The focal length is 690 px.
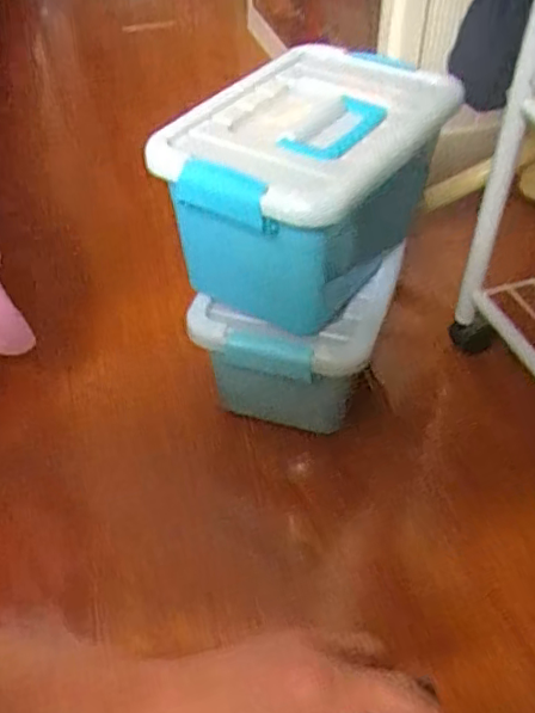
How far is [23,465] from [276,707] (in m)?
0.594

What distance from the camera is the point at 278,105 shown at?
66.6 cm

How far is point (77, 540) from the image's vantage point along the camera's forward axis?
31.98 inches

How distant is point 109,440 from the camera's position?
0.821 m

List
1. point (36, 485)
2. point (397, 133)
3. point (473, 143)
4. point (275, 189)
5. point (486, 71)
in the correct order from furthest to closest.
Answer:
point (473, 143), point (36, 485), point (486, 71), point (397, 133), point (275, 189)

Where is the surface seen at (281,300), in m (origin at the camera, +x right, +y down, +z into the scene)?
(0.013, -0.055, 0.682)

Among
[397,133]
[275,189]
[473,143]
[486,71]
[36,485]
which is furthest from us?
[473,143]

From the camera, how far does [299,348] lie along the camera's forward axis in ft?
2.094

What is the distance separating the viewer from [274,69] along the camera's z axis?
2.319ft

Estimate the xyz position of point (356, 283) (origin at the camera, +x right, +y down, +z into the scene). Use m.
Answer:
(0.090, -0.074, 0.704)

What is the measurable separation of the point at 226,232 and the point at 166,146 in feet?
0.288

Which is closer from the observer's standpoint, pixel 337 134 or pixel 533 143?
pixel 337 134

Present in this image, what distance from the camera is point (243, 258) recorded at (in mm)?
640

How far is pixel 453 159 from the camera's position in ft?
3.474

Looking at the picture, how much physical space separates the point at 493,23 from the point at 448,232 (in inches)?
12.51

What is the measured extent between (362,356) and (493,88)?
1.044ft

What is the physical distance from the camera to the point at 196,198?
582mm

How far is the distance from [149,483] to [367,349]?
334mm

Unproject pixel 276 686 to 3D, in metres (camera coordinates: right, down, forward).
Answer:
(0.004, 0.137, 0.281)

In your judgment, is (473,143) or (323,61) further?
(473,143)

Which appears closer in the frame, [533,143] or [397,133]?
[397,133]

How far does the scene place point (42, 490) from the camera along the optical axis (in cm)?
80.4
